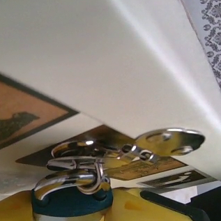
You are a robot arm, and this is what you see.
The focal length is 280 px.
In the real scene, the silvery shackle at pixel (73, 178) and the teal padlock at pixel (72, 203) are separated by 0.9 centimeters, point to point.
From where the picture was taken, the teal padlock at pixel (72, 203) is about 7.8 centimeters away.
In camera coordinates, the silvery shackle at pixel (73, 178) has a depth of 7.4 centimeters.
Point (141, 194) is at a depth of 13.9 centimeters.
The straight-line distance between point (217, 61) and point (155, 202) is 55.7 centimeters.
